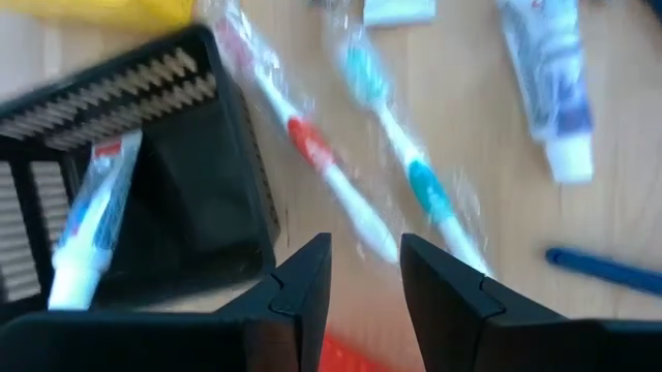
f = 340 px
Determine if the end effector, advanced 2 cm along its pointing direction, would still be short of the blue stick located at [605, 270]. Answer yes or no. Yes
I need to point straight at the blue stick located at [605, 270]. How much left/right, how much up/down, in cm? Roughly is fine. Right 11 cm, then down 3 cm
